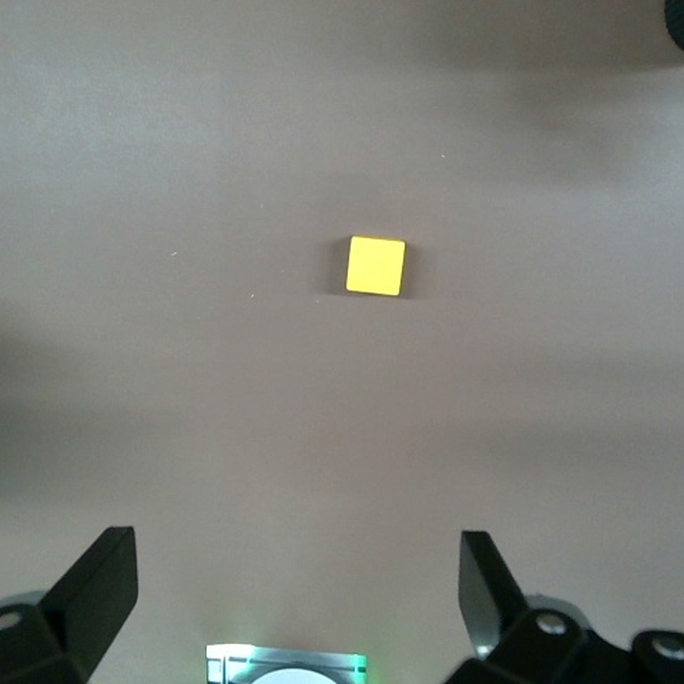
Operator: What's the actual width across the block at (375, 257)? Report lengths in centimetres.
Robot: roughly 4.9 cm
